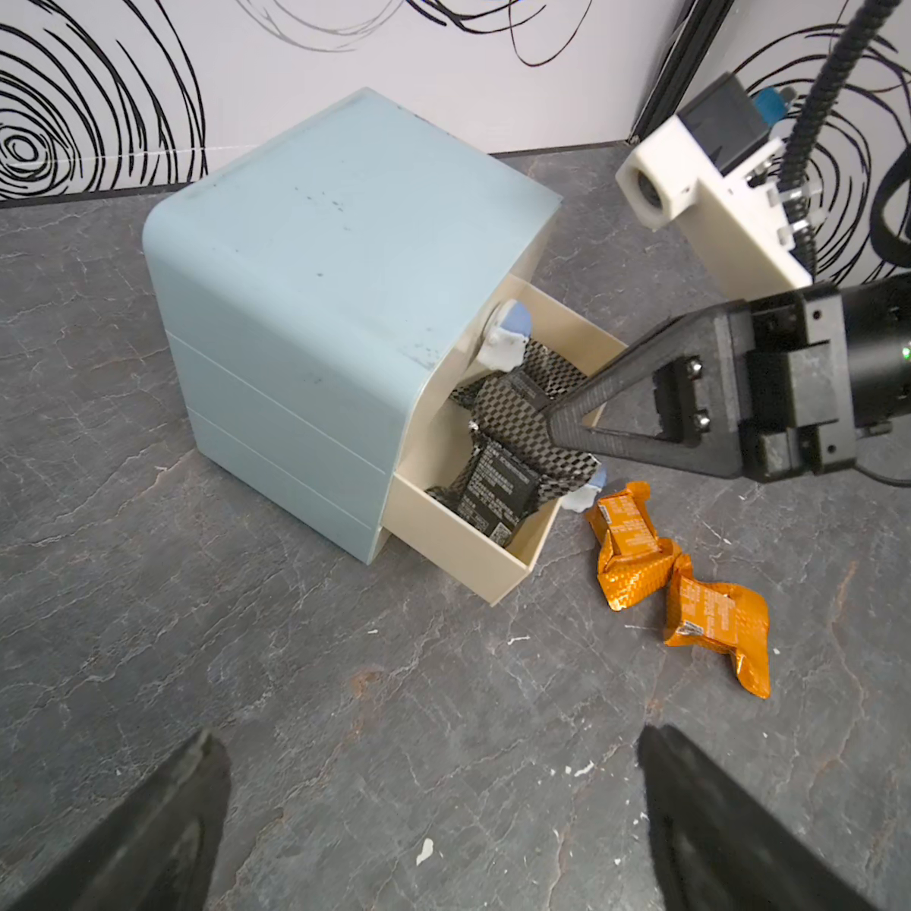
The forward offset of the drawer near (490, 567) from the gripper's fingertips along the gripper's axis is 0.131 m.
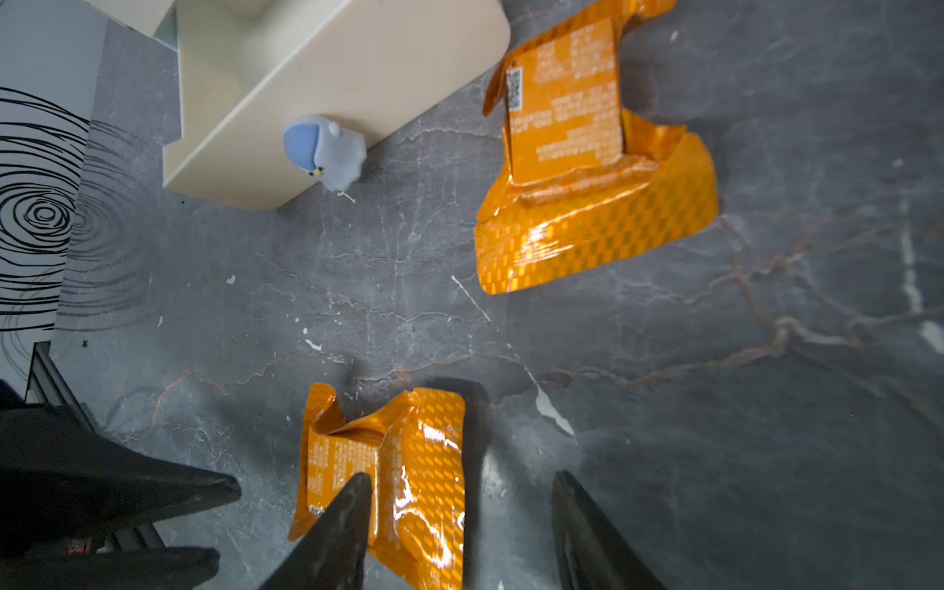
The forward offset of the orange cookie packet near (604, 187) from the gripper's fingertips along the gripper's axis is 0.032 m.
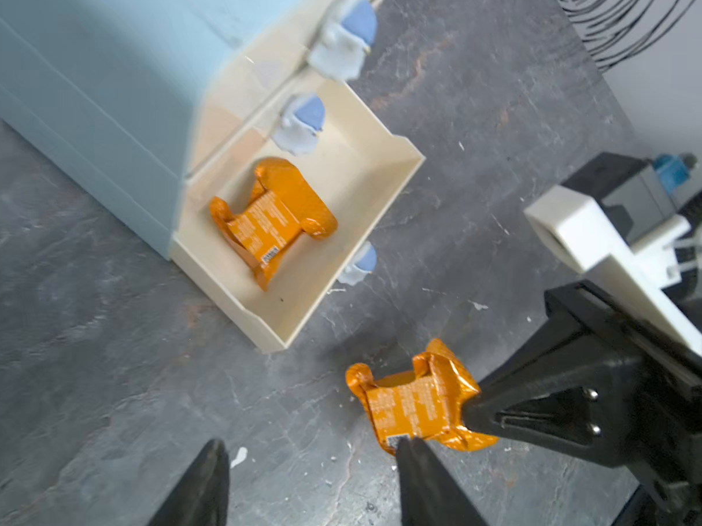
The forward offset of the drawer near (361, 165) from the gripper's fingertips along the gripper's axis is 0.247 m.
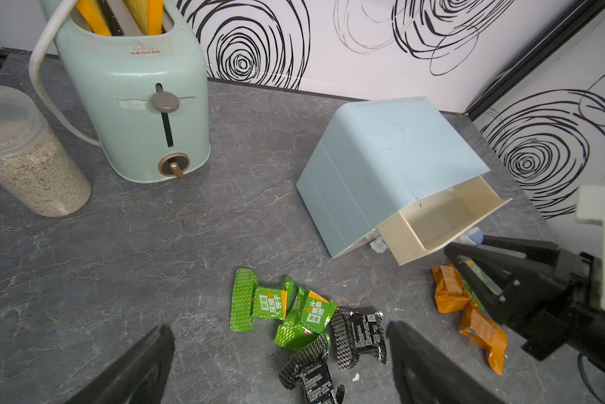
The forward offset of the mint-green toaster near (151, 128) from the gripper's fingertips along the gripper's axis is 0.190 m.
